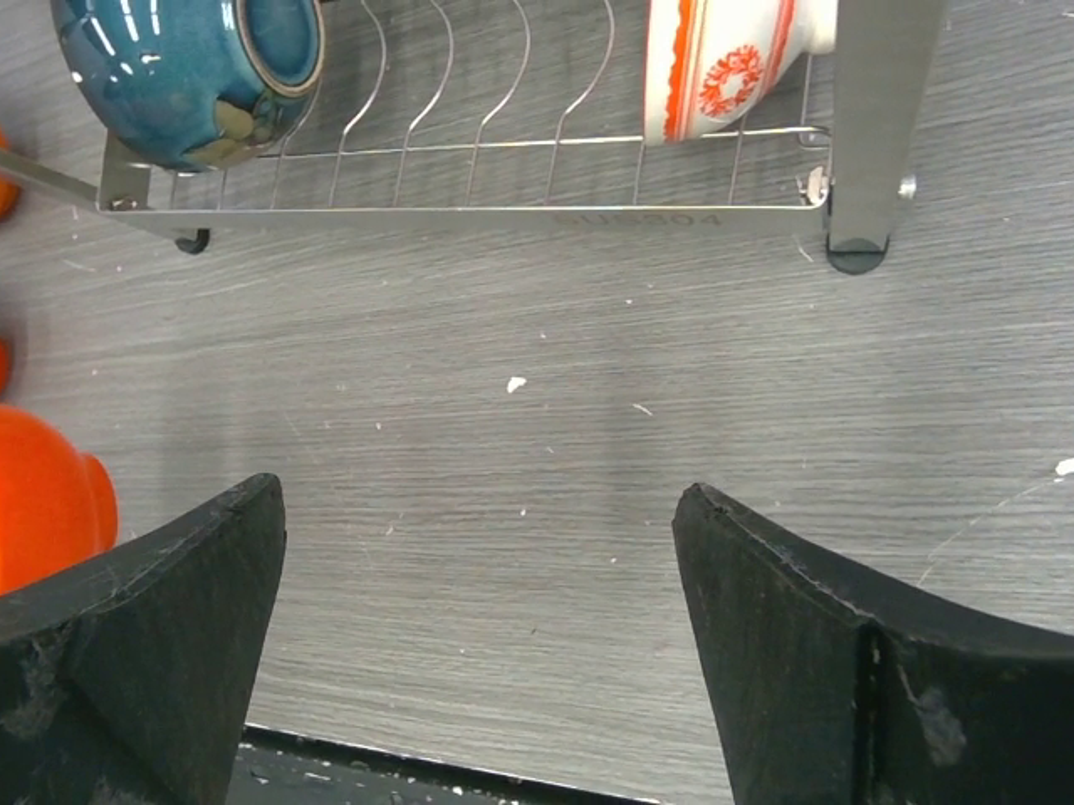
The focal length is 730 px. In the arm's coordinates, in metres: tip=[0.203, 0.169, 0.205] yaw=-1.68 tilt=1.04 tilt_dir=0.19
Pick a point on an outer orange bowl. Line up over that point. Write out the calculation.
Outer orange bowl: pixel (5, 495)
Where the gripper would land: (682, 490)
Error right in the image ≈ -0.209 m
Error up in the image ≈ -0.001 m
Image right, in the arm's axes = (cos(yaw), sin(yaw)) = (cos(-1.68), sin(-1.68)) = (-0.109, -0.994)
Image up, in the arm's axes = (-sin(yaw), cos(yaw)) = (0.994, -0.109)
Move = error right × image right + error up × image up = -0.209 × (-0.109, -0.994) + (-0.001) × (0.994, -0.109) = (0.022, 0.208) m
New position = tip + move = (0.203, 0.169) + (0.022, 0.208) = (0.225, 0.377) m
Length of the move = √(0.022² + 0.208²) = 0.209 m
Already lined up (within 0.02 m)? 0.209 ≥ 0.02, so no
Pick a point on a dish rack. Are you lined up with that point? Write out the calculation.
Dish rack: pixel (469, 126)
Where the gripper would land: (682, 490)
Error right in the image ≈ -0.101 m
Error up in the image ≈ 0.188 m
Image right, in the arm's axes = (cos(yaw), sin(yaw)) = (cos(-1.68), sin(-1.68)) = (-0.109, -0.994)
Image up, in the arm's axes = (-sin(yaw), cos(yaw)) = (0.994, -0.109)
Move = error right × image right + error up × image up = -0.101 × (-0.109, -0.994) + 0.188 × (0.994, -0.109) = (0.198, 0.080) m
New position = tip + move = (0.203, 0.169) + (0.198, 0.080) = (0.401, 0.249) m
Length of the move = √(0.198² + 0.080²) = 0.214 m
Lined up (within 0.02 m)? 0.214 ≥ 0.02, so no
